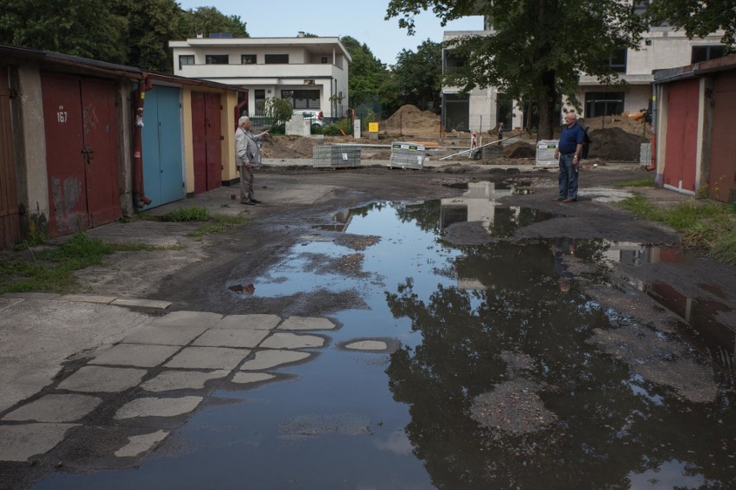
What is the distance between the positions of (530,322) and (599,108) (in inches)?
2052

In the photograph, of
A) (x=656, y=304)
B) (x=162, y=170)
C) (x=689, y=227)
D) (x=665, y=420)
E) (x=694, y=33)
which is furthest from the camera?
(x=694, y=33)

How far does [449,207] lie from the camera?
1620cm

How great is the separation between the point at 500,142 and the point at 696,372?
100 feet

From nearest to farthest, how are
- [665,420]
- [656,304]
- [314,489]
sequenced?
[314,489], [665,420], [656,304]

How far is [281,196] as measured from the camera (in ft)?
58.9

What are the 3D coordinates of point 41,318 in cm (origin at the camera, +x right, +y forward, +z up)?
(-308, 709, -70)

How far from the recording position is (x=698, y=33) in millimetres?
25062

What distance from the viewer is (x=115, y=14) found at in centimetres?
6038

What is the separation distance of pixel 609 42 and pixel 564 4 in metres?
2.41

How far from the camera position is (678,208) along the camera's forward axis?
14281 mm

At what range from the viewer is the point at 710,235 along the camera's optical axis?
36.6ft

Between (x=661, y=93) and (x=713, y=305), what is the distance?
12884 millimetres

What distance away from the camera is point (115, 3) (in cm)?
5938

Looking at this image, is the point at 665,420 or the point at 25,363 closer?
the point at 665,420

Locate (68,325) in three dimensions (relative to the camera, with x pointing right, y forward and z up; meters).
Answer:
(-2.77, 6.93, -0.75)

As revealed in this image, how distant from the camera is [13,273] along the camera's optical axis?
8.80 meters

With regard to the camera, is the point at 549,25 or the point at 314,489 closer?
the point at 314,489

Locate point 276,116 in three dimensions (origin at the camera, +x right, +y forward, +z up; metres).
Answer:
(-6.22, 51.16, 8.75)

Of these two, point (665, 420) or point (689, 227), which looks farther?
point (689, 227)

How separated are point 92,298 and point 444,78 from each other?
85.6 ft

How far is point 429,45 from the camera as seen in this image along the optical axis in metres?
69.9

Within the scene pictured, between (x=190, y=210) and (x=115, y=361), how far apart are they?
26.5 ft
